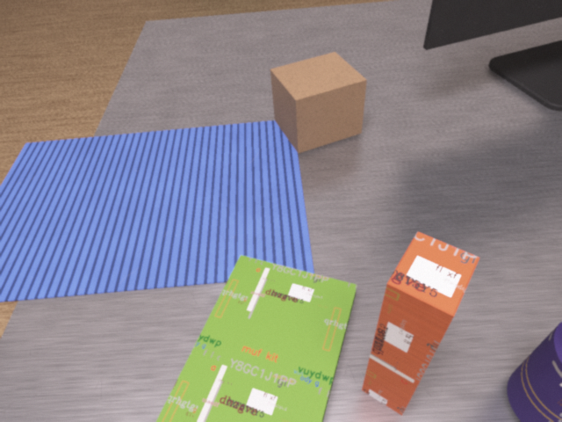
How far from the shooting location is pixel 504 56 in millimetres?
705

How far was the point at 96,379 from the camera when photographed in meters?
0.38

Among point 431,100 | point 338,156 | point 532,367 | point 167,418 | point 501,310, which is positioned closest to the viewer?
point 532,367

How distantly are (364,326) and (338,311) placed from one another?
0.03 meters

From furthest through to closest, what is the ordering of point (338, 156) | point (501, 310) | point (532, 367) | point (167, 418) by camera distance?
1. point (338, 156)
2. point (501, 310)
3. point (167, 418)
4. point (532, 367)

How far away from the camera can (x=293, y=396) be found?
0.34 metres

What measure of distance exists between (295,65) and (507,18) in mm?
296

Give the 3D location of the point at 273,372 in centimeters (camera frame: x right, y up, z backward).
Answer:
(-0.7, -14.2, -35.4)

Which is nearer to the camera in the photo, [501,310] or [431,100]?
[501,310]

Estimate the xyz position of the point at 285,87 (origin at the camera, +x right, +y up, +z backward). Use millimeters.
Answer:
(6, 164, -533)

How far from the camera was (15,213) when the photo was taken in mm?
533

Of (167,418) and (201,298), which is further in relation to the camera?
(201,298)

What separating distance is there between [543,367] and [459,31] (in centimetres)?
43.5

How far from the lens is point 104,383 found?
374mm

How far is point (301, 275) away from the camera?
0.42m

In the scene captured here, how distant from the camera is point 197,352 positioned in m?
0.37

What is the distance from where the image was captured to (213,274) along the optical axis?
44.6cm

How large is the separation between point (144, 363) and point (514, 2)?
2.060 feet

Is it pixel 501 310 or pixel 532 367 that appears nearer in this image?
pixel 532 367

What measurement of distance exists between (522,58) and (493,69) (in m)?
0.06

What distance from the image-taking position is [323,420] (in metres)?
0.34

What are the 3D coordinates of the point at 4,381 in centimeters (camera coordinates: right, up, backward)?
(-26.2, -16.2, -38.2)

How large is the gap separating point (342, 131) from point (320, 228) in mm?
171
